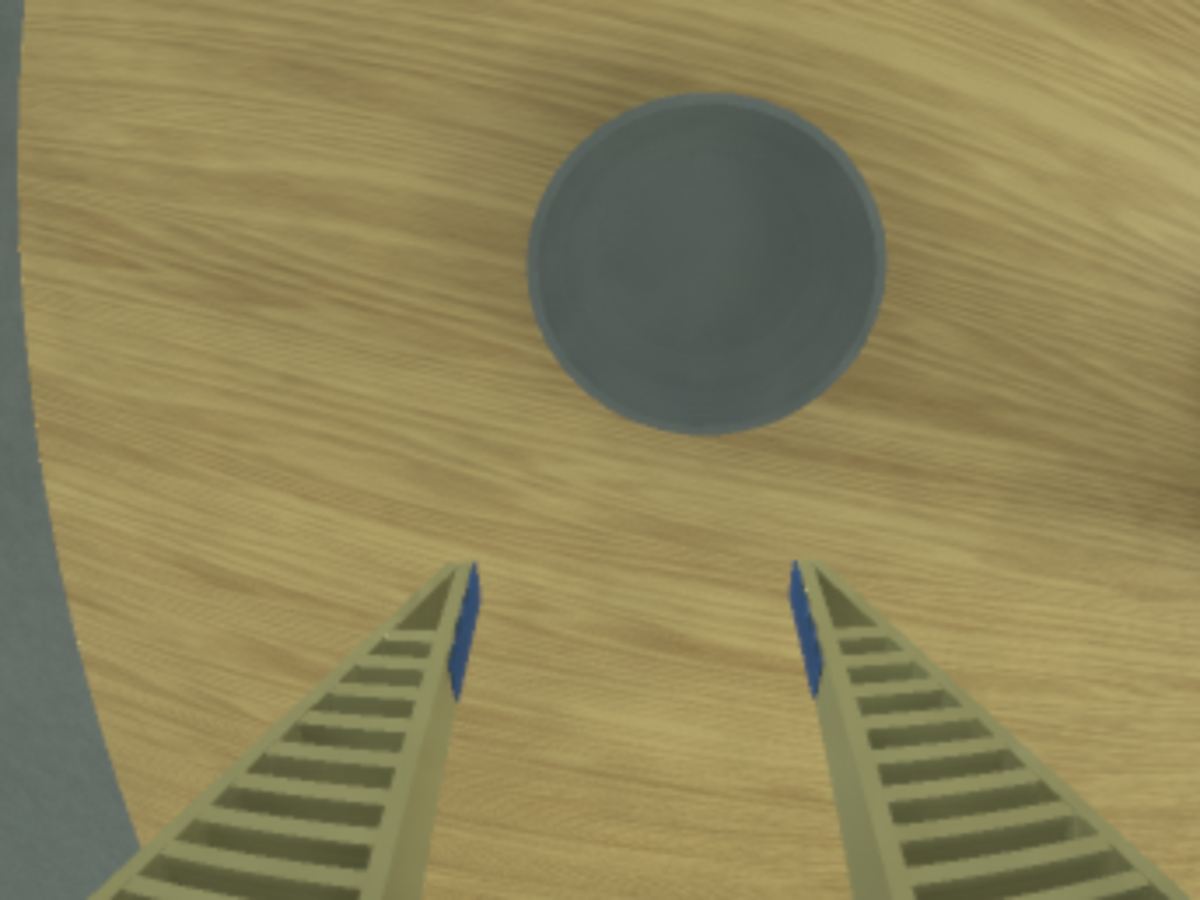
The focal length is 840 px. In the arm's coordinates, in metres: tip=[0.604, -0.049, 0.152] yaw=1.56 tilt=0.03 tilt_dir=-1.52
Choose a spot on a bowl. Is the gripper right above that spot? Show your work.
Bowl: at (708, 264)
Where the gripper would land: (647, 273)
Offset right in the image ~ 0.018 m
Offset up in the image ~ 0.003 m
Image right, in the arm's axes = (cos(yaw), sin(yaw)) = (cos(1.56), sin(1.56)) = (0.011, 1.000)
Image up, in the arm's axes = (-sin(yaw), cos(yaw)) = (-1.000, 0.011)
Move = offset right * image right + offset up * image up = 0.018 * (0.011, 1.000) + 0.003 * (-1.000, 0.011) = (-0.003, 0.018) m
Goal = tip + move = (0.604, -0.049) + (-0.003, 0.018) = (0.601, -0.031) m
Distance to move = sqrt((-0.003)**2 + 0.018**2) = 0.018 m
Lined up (within 0.02 m)? 0.018 < 0.02, so yes
